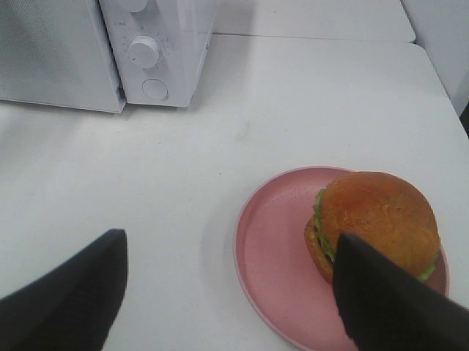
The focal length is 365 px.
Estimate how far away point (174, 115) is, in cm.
54.0
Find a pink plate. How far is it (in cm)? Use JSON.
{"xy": [270, 264], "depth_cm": 36.7}
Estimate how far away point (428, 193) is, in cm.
43.8
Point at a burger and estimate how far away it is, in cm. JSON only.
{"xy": [375, 220], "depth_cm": 29.4}
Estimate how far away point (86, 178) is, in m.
0.46
